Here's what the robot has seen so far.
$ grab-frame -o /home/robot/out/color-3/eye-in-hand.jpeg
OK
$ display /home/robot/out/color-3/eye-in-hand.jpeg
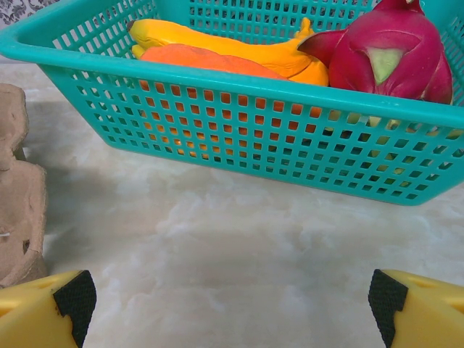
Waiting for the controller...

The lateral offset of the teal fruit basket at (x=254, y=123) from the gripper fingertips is 1.4 centimetres right.
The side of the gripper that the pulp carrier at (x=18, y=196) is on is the left.
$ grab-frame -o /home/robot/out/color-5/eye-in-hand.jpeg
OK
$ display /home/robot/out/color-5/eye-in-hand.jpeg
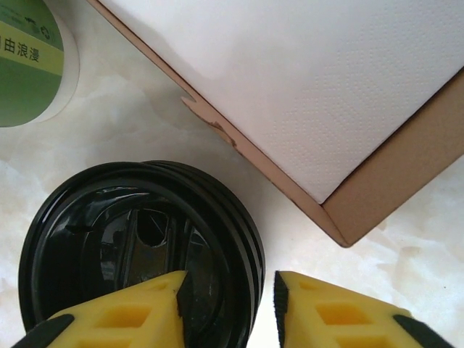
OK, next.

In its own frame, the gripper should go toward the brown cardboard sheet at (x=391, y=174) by 4.8 centimetres right and 3.5 centimetres up.
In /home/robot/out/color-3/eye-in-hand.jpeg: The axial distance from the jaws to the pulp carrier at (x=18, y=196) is 10.2 centimetres.
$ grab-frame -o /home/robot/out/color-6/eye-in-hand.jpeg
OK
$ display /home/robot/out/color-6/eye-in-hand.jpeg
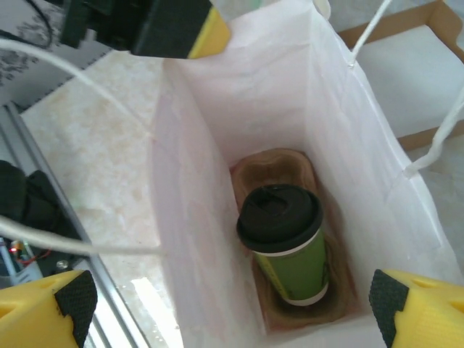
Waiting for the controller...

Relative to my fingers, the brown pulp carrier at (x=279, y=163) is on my right.
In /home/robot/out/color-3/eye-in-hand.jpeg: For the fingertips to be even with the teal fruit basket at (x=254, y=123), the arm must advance 11.3 centimetres.
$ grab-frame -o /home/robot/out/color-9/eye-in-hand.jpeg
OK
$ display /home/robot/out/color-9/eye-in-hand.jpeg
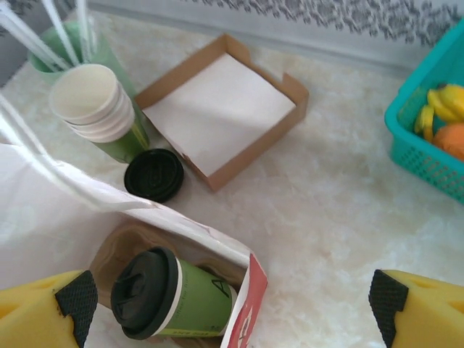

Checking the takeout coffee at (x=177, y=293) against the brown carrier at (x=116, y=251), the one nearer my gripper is the takeout coffee.
